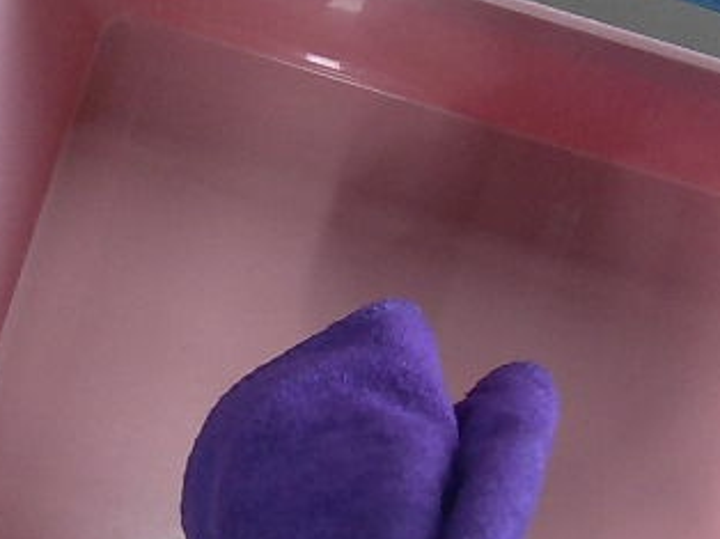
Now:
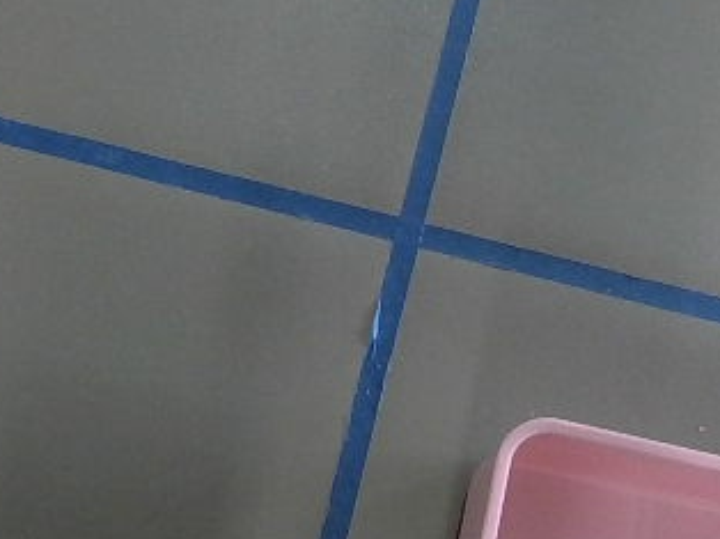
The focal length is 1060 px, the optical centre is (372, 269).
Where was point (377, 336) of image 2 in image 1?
out of view
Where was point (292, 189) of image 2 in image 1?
out of view
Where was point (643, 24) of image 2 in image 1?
out of view
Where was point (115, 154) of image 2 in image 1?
out of view
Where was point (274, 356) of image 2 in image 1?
out of view
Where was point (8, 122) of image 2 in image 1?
out of view
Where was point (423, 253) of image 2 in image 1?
out of view
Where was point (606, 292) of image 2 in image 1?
out of view
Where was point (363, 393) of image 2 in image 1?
out of view
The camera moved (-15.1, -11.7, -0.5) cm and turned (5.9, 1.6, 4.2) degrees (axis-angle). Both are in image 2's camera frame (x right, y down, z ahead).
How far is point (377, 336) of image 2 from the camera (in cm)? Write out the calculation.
Same point in image 1: out of view, so can't triangulate
Estimated depth ≈ 40.2 cm
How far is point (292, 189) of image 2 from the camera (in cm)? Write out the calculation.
Same point in image 1: out of view, so can't triangulate
Estimated depth ≈ 41.1 cm
